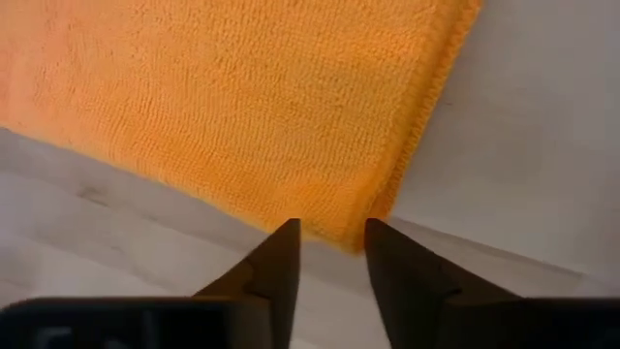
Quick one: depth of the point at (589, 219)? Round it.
4 in

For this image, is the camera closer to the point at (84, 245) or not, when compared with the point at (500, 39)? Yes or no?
no

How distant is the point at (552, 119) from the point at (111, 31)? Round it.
7 in

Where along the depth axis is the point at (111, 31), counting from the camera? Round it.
5 in

